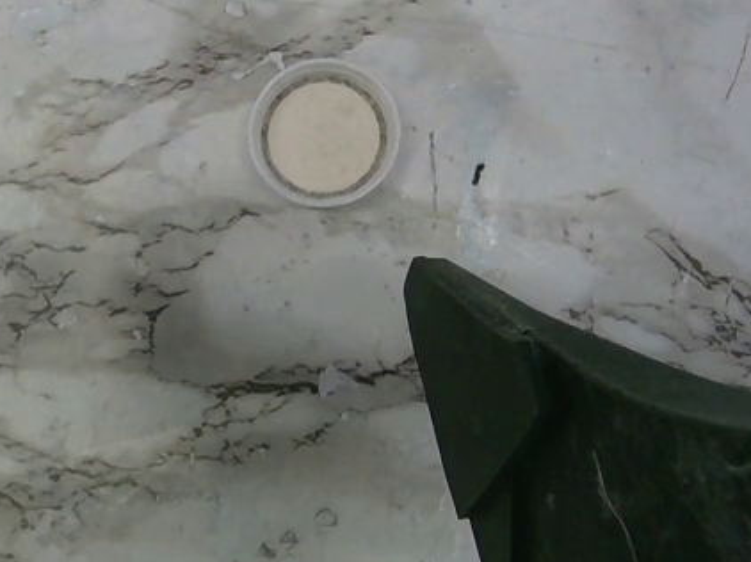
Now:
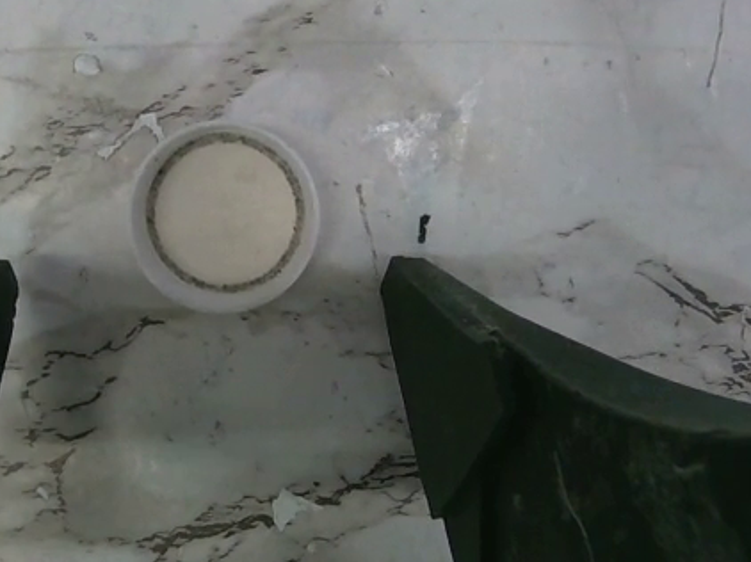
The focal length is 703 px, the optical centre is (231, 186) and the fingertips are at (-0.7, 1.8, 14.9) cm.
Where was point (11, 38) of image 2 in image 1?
out of view
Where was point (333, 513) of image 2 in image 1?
[367, 390]
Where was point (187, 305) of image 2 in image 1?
[280, 203]
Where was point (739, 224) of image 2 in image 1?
[737, 212]
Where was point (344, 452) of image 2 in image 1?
[384, 342]
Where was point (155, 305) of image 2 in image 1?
[254, 199]
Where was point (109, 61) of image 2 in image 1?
[253, 8]
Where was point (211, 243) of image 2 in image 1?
[307, 157]
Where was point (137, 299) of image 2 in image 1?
[241, 193]
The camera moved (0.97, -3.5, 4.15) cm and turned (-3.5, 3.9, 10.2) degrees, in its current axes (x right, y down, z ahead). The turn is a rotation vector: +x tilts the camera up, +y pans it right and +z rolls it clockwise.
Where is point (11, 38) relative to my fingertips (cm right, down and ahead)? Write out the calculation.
In image 1: out of view, so can't triangulate
Depth by eye ≈ 15.9 cm
Right of the camera = (x − centre x) × depth ÷ focal length = (11 − 231) × 15.9 ÷ 703 = -5.0 cm
Down from the camera = (y − centre y) × depth ÷ focal length = (38 − 186) × 15.9 ÷ 703 = -3.3 cm
From the fingertips = (right, down, depth) − fingertips = (-5.0, -3.3, 15.9) − (-0.7, 1.8, 14.9) = (-4.3, -5.1, 1.0) cm
Between the fingers? no
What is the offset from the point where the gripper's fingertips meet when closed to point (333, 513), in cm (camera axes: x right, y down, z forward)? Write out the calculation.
In image 1: (367, 390)
Lens distortion: small
With the camera's turn undone = (367, 390) rotated by (3.5, -3.9, -10.2) degrees = (346, 320)
Parallax in y = 320 − 513 = -193 px
Pixels from centre = 320 − 186 = 134 px
Depth = (focal length × move down − pixels from centre × move ahead) ÷ parallax = (703 × (-3.5) − 134 × 4.15) ÷ (-193) = (-2460.5 − 556.1) ÷ (-193) = -3016.6 ÷ (-193) = 15.6 cm
Right of the camera = (x − centre x) × depth ÷ focal length = (333 − 231) × 15.6 ÷ 703 = 2.3 cm
Down from the camera = (y − centre y) × depth ÷ focal length = (513 − 186) × 15.6 ÷ 703 = 7.3 cm
From the fingertips = (right, down, depth) − fingertips = (2.3, 7.3, 15.6) − (-0.7, 1.8, 14.9) = (3.0, 5.5, 0.7) cm
Between the fingers? no
